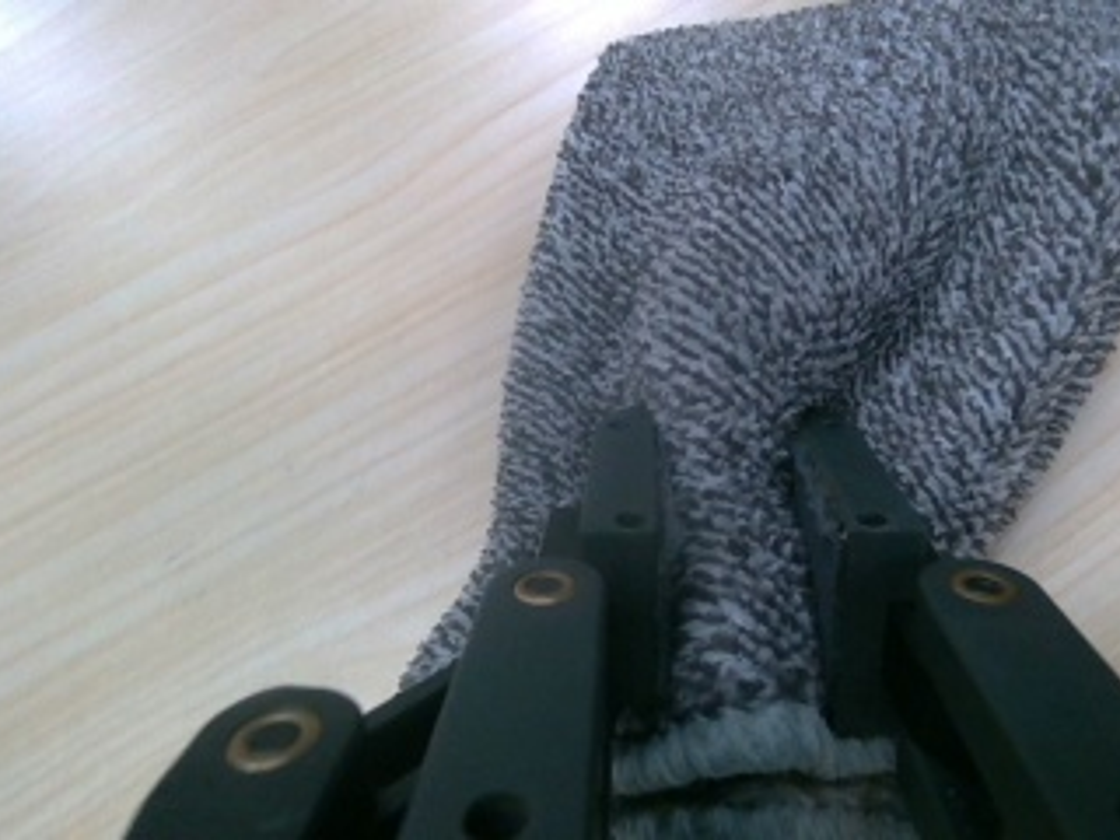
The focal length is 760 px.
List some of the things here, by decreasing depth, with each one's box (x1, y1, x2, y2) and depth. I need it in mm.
black plastic object: [791, 413, 934, 738], 87 mm
black plastic object: [399, 560, 609, 840], 65 mm
black plastic object: [130, 686, 371, 840], 64 mm

